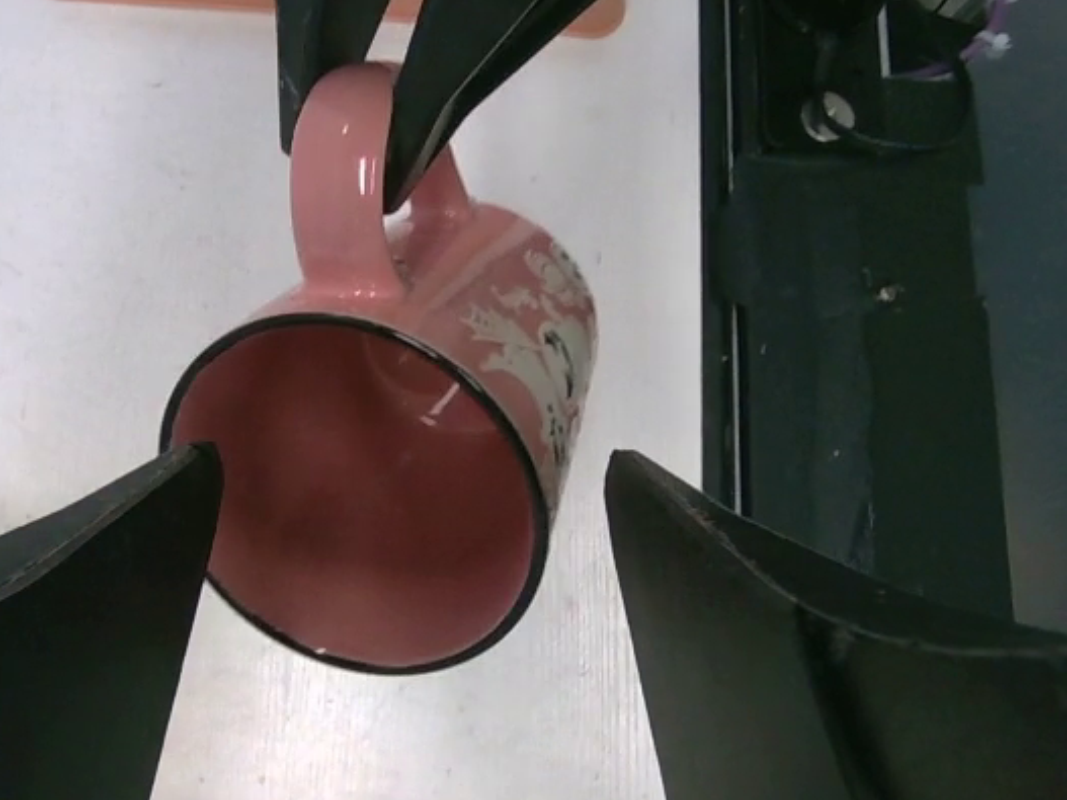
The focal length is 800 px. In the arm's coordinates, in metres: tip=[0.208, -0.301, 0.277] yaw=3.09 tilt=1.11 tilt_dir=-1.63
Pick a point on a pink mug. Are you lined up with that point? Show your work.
Pink mug: at (391, 410)
Spot straight below the gripper: (416, 492)
Offset right in the image ≈ -0.007 m
Offset up in the image ≈ 0.023 m
Image right, in the arm's axes = (cos(yaw), sin(yaw)) = (cos(3.09), sin(3.09)) = (-0.999, 0.052)
Image up, in the arm's axes = (-sin(yaw), cos(yaw)) = (-0.052, -0.999)
Move = offset right * image right + offset up * image up = -0.007 * (-0.999, 0.052) + 0.023 * (-0.052, -0.999) = (0.006, -0.023) m
Target = tip + move = (0.208, -0.301) + (0.006, -0.023) = (0.214, -0.324) m
Length of the move = sqrt(0.006^2 + (-0.023)^2) = 0.024 m
Lined up (within 0.02 m)? 0.024 >= 0.02, so no
